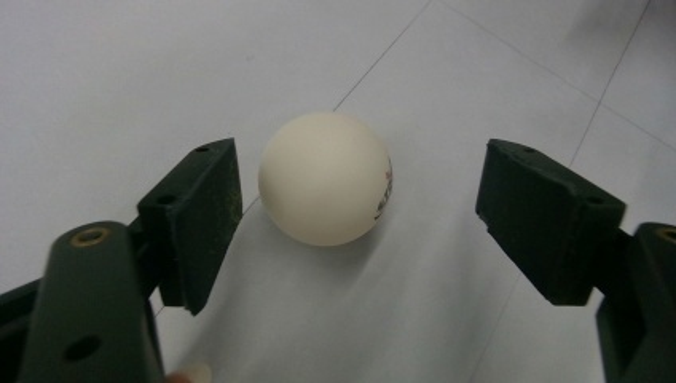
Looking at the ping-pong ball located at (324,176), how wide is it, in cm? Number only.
3.6
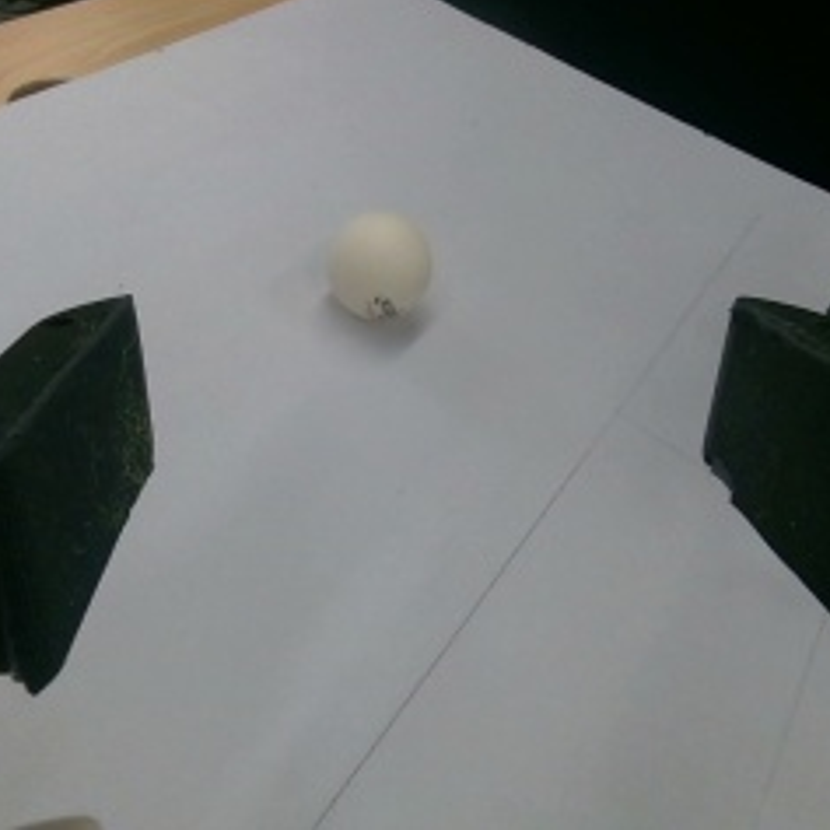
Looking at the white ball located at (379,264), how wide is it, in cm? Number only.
3.9
